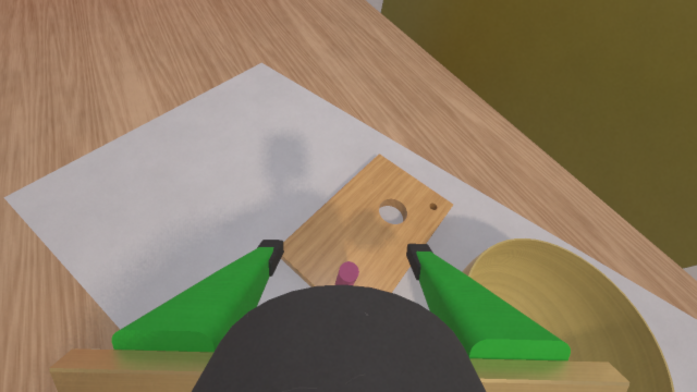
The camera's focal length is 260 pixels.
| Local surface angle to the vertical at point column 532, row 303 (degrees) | 43 |
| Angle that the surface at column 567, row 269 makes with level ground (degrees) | 83 |
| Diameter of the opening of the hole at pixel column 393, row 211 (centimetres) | 2.4 |
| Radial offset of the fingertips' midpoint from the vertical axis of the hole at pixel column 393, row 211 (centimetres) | 7.6 |
